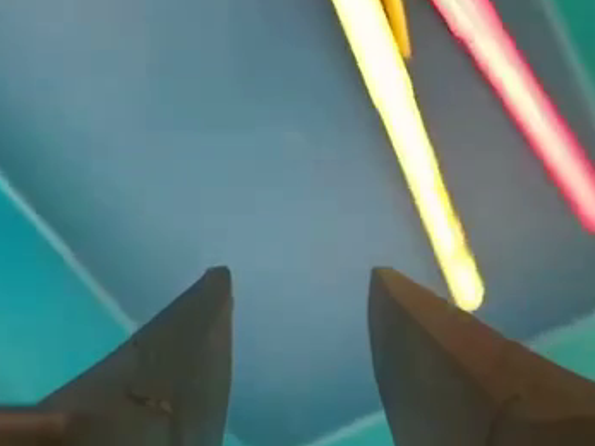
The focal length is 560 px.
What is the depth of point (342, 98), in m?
0.166
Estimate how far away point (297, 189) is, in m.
0.179
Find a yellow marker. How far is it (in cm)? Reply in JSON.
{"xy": [395, 102], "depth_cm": 15.5}
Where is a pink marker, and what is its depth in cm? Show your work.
Pixel: (496, 74)
Edges: (475, 63), (514, 37)
Size in the image = √((514 − 475)² + (63 − 37)²) = 47 px
Actual size ≈ 1.2 cm
Distance from the camera = focal length × actual size ÷ size in the image = 560 × 1.2 ÷ 47 = 14.3 cm
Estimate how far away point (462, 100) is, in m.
0.163
